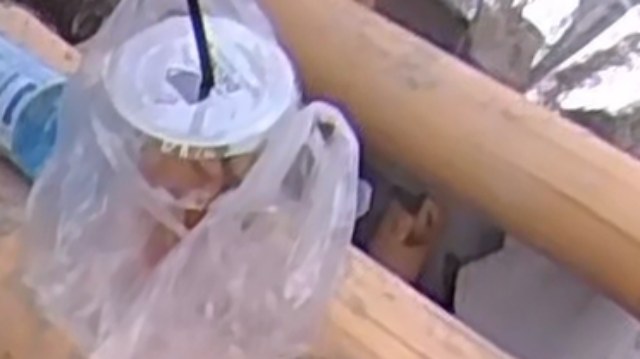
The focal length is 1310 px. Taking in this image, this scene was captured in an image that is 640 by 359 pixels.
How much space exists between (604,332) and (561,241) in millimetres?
407

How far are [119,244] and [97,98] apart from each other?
75mm

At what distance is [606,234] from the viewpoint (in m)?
0.81

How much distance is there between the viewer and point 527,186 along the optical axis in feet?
2.70

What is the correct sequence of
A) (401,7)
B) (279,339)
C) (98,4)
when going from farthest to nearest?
(98,4), (401,7), (279,339)

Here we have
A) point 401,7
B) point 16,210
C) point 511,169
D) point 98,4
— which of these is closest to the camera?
point 16,210

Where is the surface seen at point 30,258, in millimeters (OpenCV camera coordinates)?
(-148, 41, 662)

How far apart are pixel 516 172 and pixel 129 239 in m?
0.27

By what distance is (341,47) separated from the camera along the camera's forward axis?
0.89 m

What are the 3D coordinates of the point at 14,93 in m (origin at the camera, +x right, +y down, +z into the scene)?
(-0.175, -0.049, 0.741)

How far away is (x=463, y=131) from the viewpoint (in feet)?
2.73

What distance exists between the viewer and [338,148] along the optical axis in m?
0.60

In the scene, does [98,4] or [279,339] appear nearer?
[279,339]

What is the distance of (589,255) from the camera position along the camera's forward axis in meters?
0.83

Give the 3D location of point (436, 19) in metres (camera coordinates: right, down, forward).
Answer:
(0.112, -0.154, 1.268)

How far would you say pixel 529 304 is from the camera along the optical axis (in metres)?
1.27

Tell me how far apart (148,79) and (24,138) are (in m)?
0.16

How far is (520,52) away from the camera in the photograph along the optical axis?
1.18m

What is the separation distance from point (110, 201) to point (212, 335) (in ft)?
0.29

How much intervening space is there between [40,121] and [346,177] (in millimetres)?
219

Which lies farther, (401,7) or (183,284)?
(401,7)

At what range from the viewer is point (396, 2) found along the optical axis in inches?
49.20
